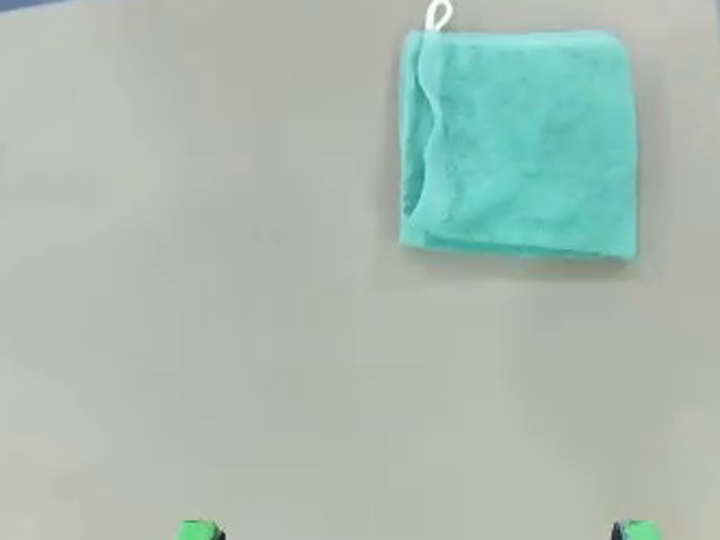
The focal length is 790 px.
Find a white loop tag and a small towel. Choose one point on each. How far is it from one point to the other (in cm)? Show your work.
White loop tag: pixel (441, 9), depth ≈ 58.7 cm
Small towel: pixel (517, 124), depth ≈ 55.8 cm
Difference across the image ≈ 11.8 cm
Depth difference = 58.7 - 55.8 = 2.9 cm
Distance = sqrt(difference across the image^2 + depth difference^2) = sqrt(11.8^2 + 2.9^2) = 12.2 cm
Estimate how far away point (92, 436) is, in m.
0.589
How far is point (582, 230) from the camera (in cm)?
55.0
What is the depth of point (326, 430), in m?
0.578
